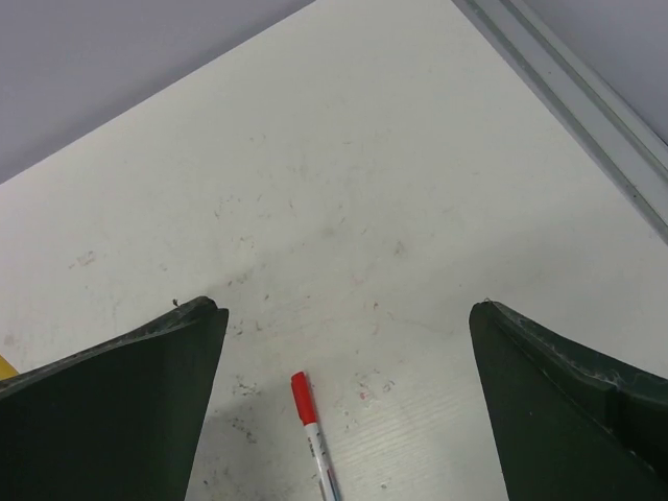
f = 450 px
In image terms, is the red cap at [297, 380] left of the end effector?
Yes.
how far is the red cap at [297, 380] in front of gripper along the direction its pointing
Around 0.08 metres.
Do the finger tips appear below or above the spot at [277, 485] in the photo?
Above.
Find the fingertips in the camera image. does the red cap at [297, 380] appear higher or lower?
Lower.
